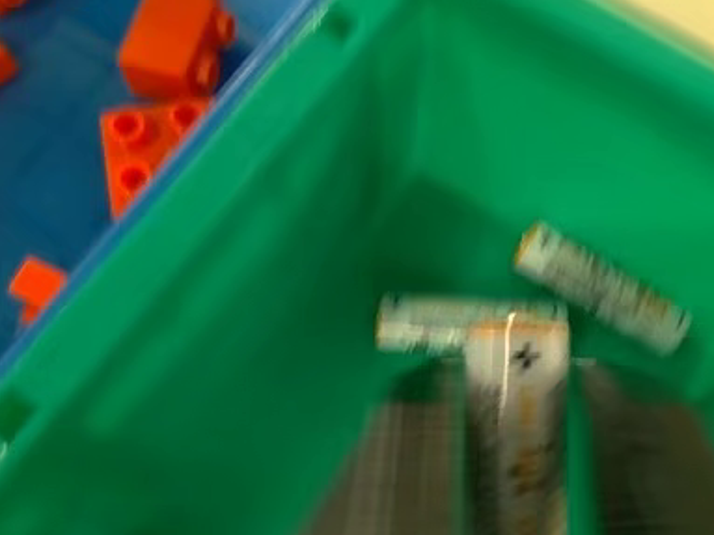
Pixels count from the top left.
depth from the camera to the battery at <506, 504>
Relative to the camera, the battery at <506, 504> sits at a depth of 92 mm.

